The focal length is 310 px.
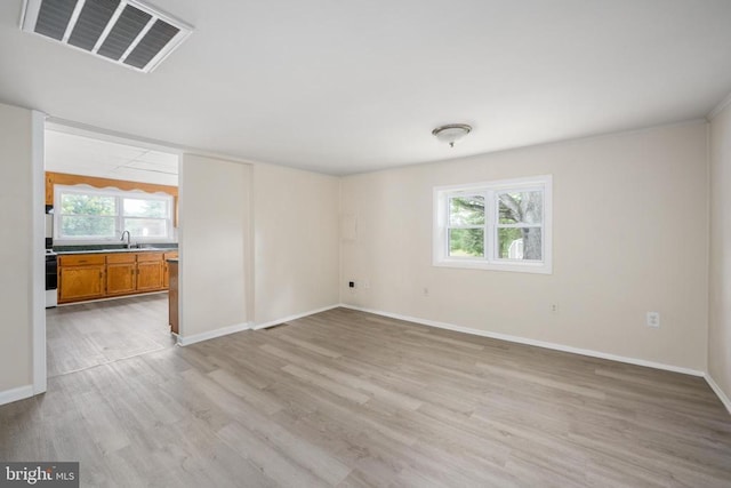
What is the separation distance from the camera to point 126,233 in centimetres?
678

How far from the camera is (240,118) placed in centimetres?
278

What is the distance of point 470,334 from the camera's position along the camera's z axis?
4.14 metres

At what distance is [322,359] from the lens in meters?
3.32

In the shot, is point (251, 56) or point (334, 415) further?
point (334, 415)

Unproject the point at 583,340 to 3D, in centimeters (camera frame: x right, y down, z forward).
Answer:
(242, 107, 340)

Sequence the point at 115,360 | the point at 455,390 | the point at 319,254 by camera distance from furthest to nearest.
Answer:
the point at 319,254 → the point at 115,360 → the point at 455,390

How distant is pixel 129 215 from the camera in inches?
272

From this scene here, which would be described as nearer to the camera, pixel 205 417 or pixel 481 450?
pixel 481 450

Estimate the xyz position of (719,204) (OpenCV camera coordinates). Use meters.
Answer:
(2.98, -0.34, 2.58)

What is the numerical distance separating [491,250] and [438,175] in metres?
1.32

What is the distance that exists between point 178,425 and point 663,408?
3.61 meters

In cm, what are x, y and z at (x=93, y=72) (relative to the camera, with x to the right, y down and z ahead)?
(-176, -111, 197)

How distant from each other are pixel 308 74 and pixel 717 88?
2.94 metres

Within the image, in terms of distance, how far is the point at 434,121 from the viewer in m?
2.87

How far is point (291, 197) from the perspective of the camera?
488 cm

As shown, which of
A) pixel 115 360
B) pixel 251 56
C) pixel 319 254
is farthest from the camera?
pixel 319 254

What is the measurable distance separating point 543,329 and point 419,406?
2094 mm

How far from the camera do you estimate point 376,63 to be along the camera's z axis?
6.20 ft

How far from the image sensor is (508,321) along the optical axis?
12.7 feet

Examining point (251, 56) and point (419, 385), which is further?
point (419, 385)

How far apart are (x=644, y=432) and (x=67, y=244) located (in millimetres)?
8951

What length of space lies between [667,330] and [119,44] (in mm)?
4895
